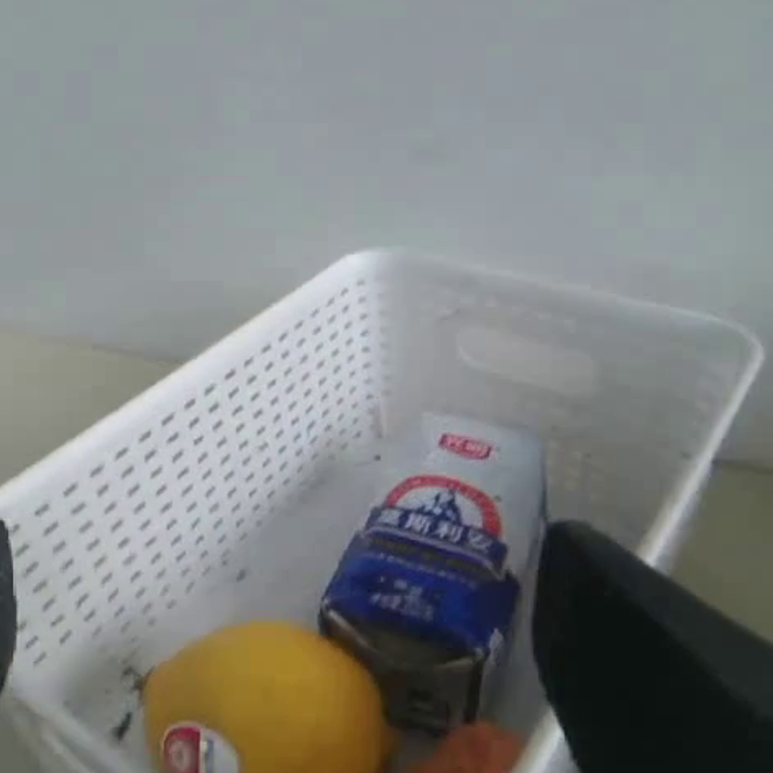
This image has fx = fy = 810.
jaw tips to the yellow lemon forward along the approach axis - 0.055 m
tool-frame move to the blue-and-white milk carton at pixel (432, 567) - 0.046 m to the right, 0.064 m down, 0.091 m forward
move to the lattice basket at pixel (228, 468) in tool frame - 0.013 m to the left, 0.065 m down, 0.151 m forward
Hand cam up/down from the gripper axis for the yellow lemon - down
